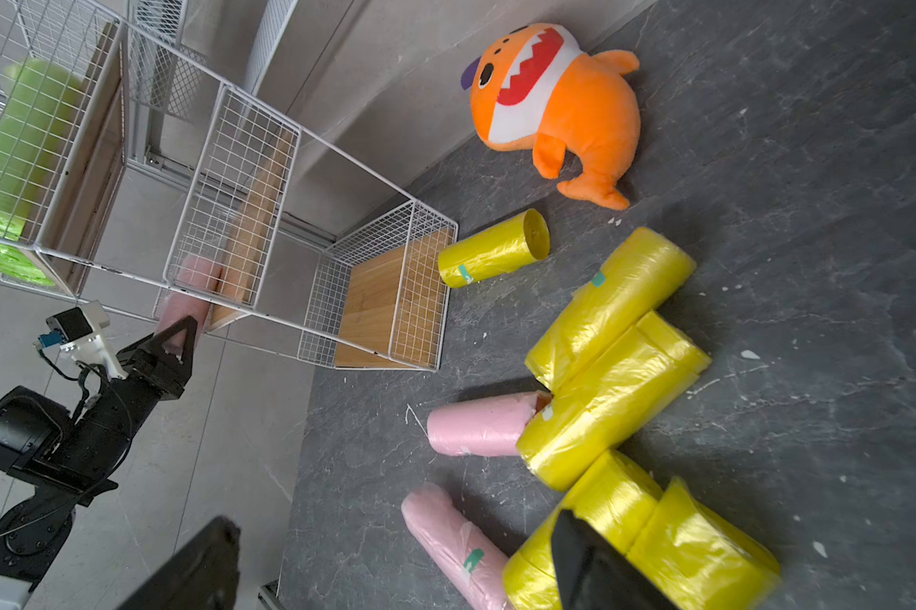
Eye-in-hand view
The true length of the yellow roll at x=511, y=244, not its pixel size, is 13 centimetres.
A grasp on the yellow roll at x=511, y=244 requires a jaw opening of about 5 centimetres.
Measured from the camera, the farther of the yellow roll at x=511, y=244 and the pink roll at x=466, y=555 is the yellow roll.
